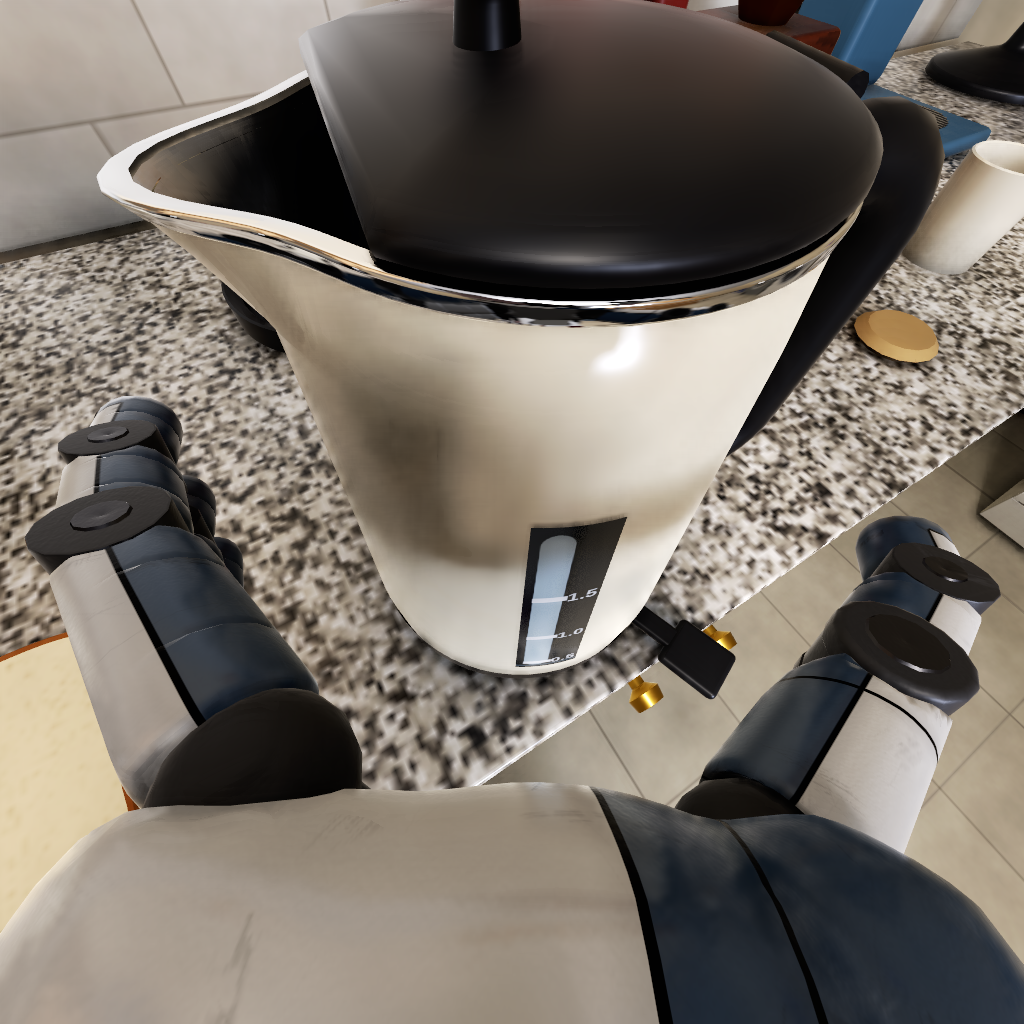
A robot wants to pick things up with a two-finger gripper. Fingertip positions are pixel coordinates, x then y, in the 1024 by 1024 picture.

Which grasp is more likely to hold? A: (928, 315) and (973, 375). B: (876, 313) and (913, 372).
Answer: B

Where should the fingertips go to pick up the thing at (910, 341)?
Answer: [[841, 316], [944, 368]]

